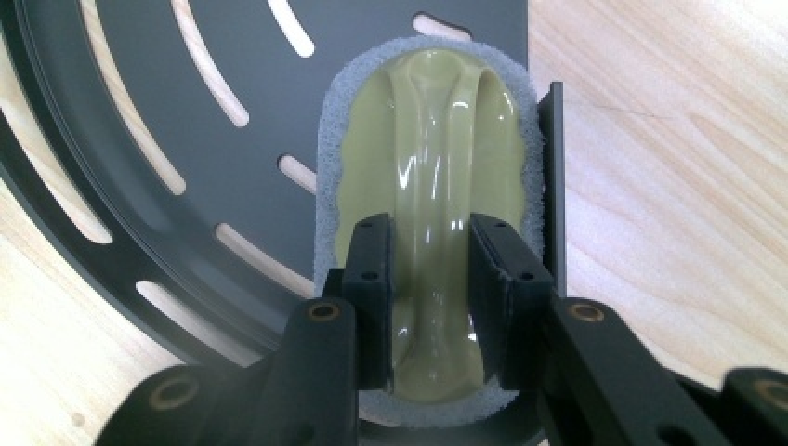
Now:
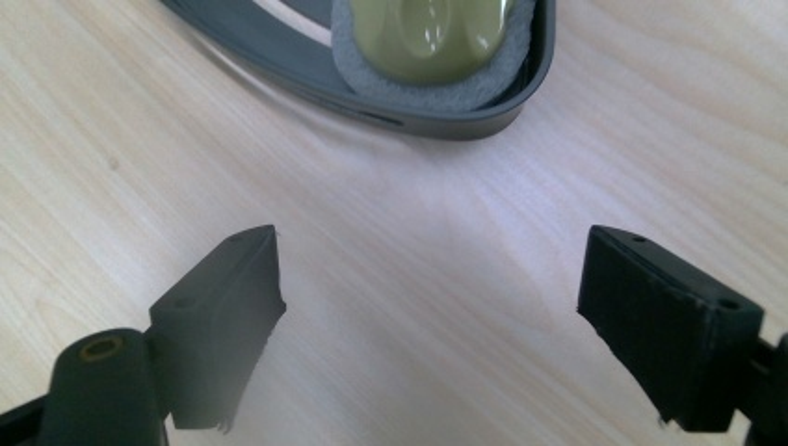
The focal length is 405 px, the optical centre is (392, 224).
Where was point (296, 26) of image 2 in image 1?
[278, 278]
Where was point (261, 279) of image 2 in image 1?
on the gripper
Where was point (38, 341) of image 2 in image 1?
out of view
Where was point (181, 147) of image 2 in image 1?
hidden
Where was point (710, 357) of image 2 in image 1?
on the gripper
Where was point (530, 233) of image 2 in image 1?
out of view
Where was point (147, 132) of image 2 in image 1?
[116, 387]
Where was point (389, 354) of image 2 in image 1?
out of view
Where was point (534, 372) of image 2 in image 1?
out of view
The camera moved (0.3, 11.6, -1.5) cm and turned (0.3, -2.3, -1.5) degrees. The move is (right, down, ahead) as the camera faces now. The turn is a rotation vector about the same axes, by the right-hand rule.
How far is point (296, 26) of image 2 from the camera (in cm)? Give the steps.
In image 1: (278, 278)
Lens distortion: small
Without the rotation = (278, 278) rotated by (-0.3, 2.3, 1.5) degrees = (294, 277)
Disparity in y = 277 - 26 = 251 px
Pixels from centre = 277 - 224 = 53 px
Depth = (focal length * move down - pixels from centre * move ahead) / disparity = (405 * 11.6 - 53 * (-1.5)) / 251 = (4698 - (-79.5)) / 251 = 4777.5 / 251 = 19.0 cm
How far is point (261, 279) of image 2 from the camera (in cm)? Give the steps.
In image 1: it moves with the camera, so can't triangulate
Depth ≈ 8.7 cm
